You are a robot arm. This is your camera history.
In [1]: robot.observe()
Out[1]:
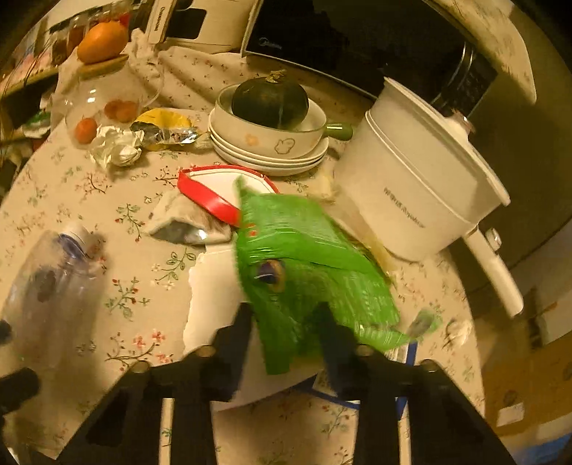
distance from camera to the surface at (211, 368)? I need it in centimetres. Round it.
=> 7 cm.
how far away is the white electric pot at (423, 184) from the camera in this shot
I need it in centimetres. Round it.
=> 20 cm.
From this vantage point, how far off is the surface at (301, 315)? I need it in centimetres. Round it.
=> 12 cm.
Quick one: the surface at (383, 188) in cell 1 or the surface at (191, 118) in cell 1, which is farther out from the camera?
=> The surface at (191, 118) in cell 1.
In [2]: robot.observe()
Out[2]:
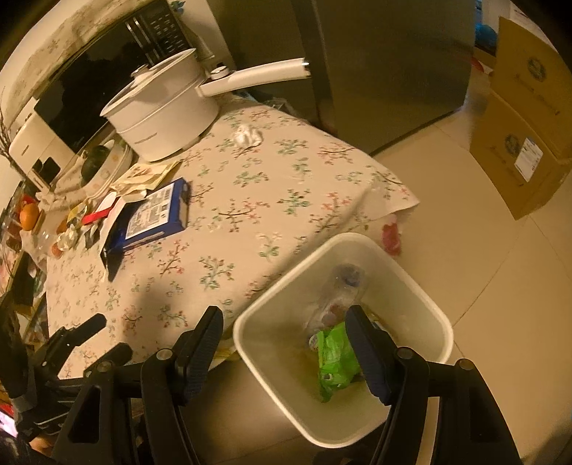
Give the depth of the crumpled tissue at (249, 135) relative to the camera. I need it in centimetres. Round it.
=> 34 cm.
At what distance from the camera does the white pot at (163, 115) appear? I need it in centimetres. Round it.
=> 33 cm.
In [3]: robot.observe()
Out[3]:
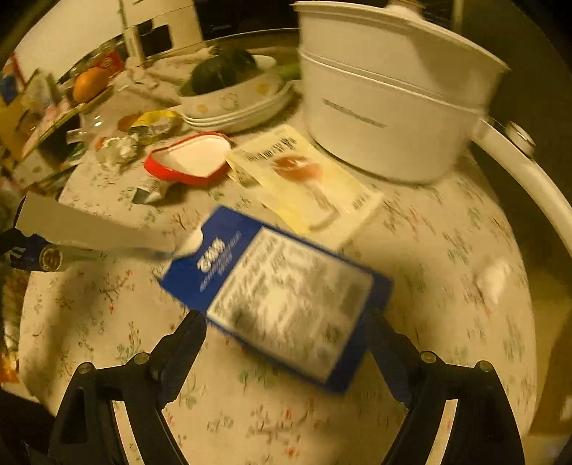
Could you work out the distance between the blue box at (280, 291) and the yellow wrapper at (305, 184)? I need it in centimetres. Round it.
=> 11 cm.
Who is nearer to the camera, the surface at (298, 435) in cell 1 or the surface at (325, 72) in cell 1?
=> The surface at (298, 435) in cell 1.
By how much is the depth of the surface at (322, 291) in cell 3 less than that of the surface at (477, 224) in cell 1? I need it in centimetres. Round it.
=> 6 cm.
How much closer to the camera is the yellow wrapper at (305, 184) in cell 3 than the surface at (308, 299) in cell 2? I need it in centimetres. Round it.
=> 15 cm.
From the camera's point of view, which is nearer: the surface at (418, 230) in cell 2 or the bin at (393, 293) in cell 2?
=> The bin at (393, 293) in cell 2.
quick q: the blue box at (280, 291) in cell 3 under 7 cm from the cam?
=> Nope.
